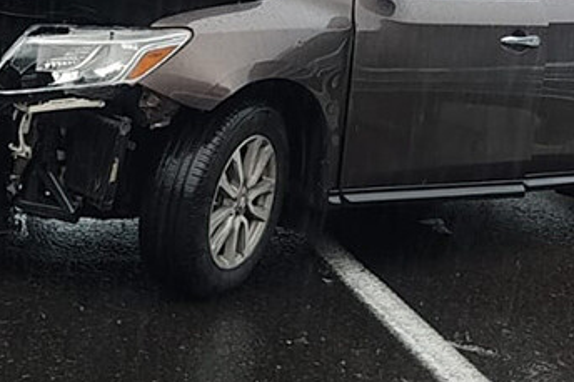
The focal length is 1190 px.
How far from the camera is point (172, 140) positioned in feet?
14.4

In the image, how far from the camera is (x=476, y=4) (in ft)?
17.4

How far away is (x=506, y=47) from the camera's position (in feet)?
17.6

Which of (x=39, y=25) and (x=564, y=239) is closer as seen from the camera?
(x=39, y=25)

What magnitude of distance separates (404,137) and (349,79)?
1.36 feet

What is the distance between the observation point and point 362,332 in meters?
4.58

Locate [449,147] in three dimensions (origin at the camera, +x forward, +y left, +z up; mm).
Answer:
(5243, -701, 189)

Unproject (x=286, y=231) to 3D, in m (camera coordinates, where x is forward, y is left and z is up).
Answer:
(5.63, 0.01, -0.19)

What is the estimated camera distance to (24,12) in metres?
4.34

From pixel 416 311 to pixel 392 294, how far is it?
6.4 inches

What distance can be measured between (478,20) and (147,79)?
1762mm

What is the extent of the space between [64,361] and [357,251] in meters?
1.94

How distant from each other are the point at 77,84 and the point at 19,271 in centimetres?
90

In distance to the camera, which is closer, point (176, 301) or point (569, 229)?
point (176, 301)

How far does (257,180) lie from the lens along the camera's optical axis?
15.2ft

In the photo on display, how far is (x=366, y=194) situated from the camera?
5.03 m

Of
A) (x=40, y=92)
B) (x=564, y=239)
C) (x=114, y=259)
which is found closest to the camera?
(x=40, y=92)

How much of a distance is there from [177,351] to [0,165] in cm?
94

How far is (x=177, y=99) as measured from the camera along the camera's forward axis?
4187 millimetres

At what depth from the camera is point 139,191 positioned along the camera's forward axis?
4454 mm

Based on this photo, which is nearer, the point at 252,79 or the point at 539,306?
the point at 252,79

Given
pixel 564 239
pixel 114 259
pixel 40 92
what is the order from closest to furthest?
pixel 40 92
pixel 114 259
pixel 564 239

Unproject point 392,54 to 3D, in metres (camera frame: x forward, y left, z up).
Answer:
(4.95, -0.43, 0.56)
